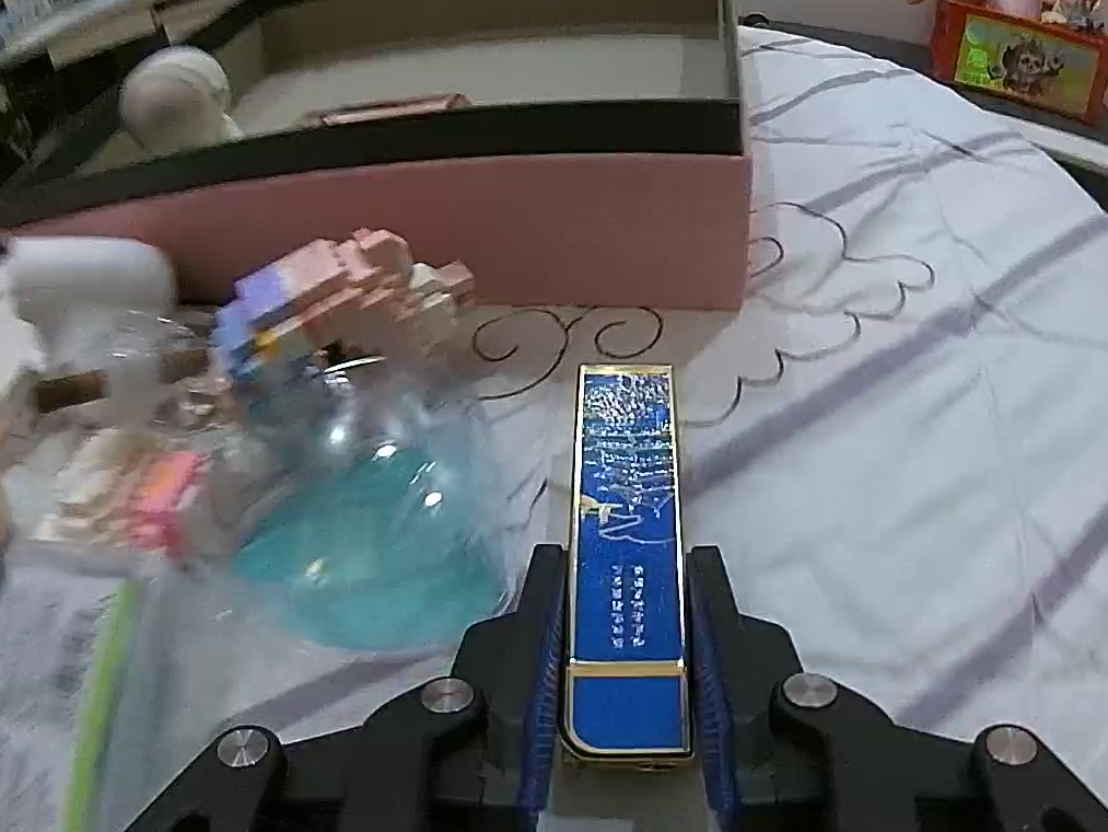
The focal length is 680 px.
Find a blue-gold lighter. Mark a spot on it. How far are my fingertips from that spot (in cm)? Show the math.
Where the fingertips would meet: pixel (627, 586), depth ~ 12.9 cm
Blue-gold lighter: pixel (625, 713), depth ~ 9.1 cm
Ahead = object depth - fingertip depth = 9.1 - 12.9 = -3.8 cm
Right of the fingertips ~ -0.1 cm
Down from the fingertips ~ 0.9 cm
Distance = sqrt(ahead**2 + right**2 + down**2) = sqrt((-3.8)**2 + (-0.1)**2 + 0.9**2) = 3.9 cm
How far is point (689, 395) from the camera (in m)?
0.16
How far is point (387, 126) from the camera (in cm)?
14.8
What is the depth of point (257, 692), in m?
0.12
